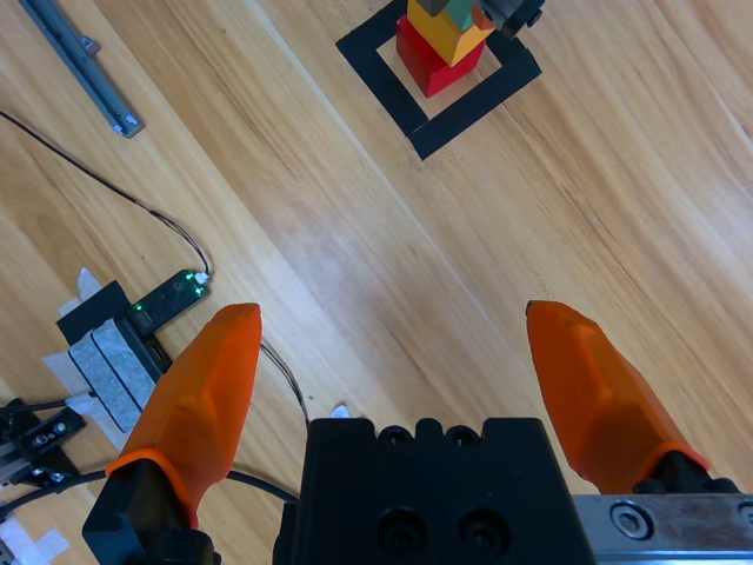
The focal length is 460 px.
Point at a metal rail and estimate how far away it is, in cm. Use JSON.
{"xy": [82, 65], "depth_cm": 31.0}
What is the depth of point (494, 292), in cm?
32.7
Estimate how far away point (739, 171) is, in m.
0.32
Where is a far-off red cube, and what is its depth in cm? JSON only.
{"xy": [430, 65], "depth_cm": 28.0}
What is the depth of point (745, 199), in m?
0.32
